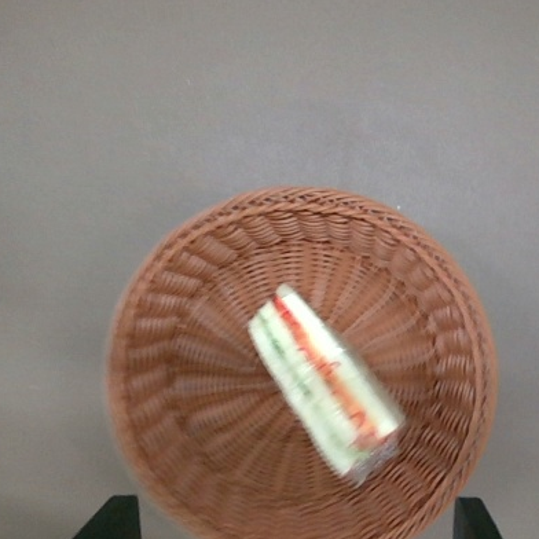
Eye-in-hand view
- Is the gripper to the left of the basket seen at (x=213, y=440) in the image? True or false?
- False
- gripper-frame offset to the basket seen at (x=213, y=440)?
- Left: 9.3 cm, down: 8.4 cm and forward: 27.6 cm
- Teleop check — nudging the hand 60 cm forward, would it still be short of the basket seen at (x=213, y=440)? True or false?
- False
